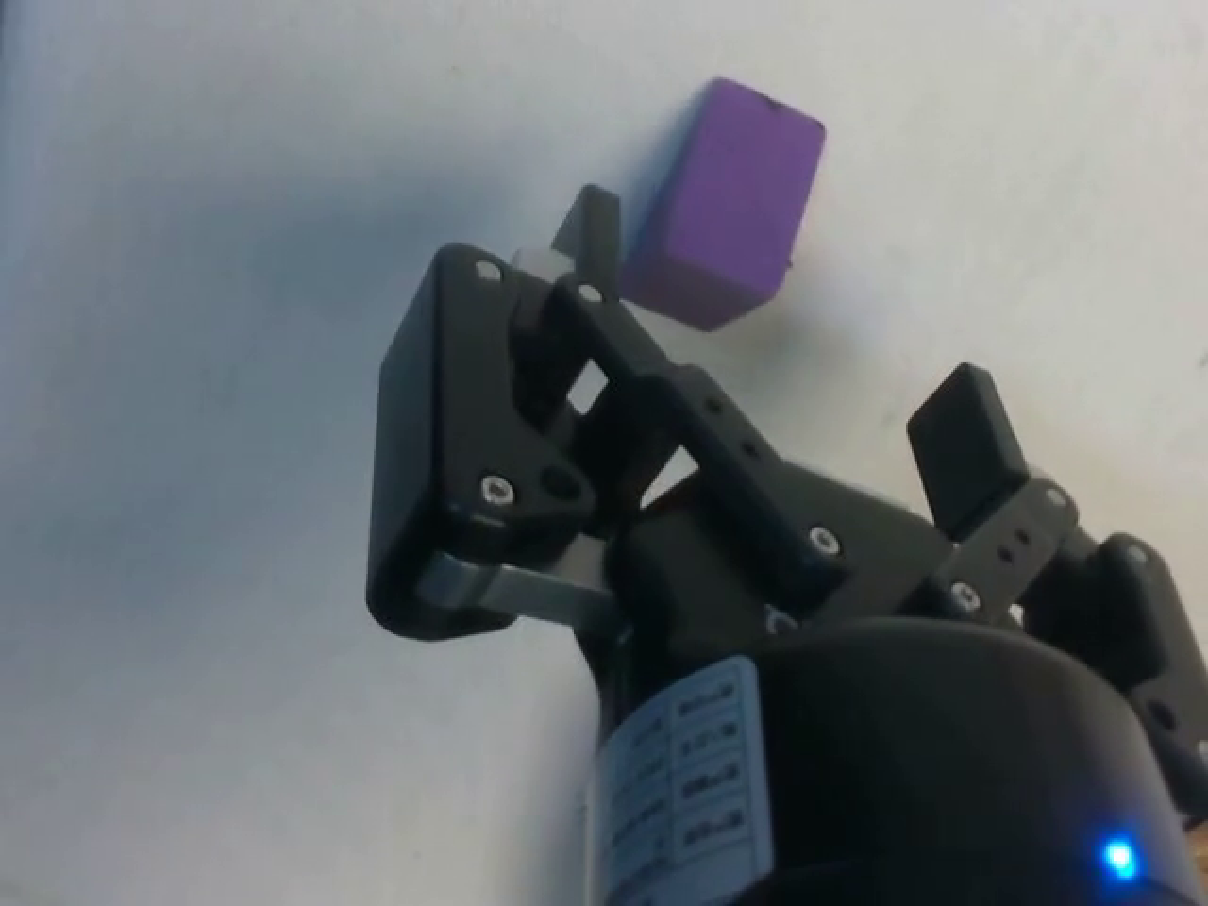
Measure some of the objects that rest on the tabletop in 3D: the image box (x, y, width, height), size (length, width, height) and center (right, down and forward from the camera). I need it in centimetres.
purple block: [621, 79, 204, 251]; [5.5, 3.1, 2.9]; [2.6, -5.3, 26.6] cm

